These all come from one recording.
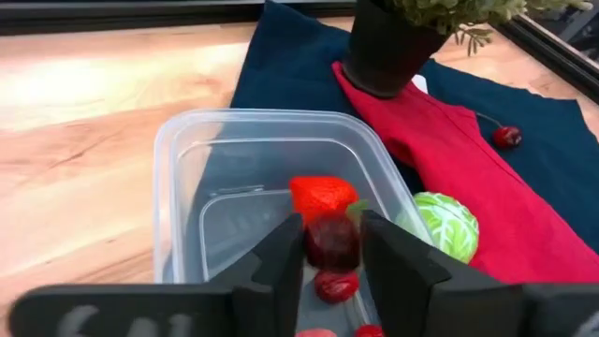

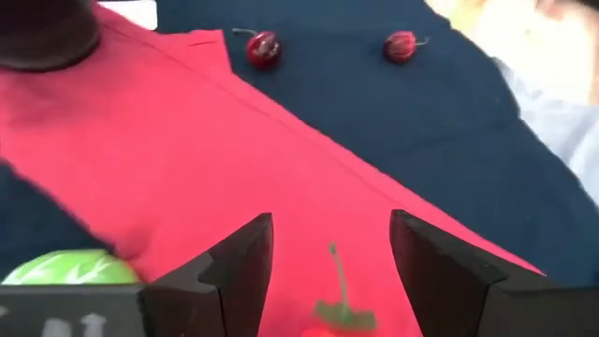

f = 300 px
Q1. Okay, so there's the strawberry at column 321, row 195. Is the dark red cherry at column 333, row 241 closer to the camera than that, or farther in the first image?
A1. closer

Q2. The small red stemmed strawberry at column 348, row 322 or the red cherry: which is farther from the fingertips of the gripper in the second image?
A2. red cherry

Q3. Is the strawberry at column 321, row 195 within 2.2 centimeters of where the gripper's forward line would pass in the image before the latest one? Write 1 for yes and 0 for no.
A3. 1

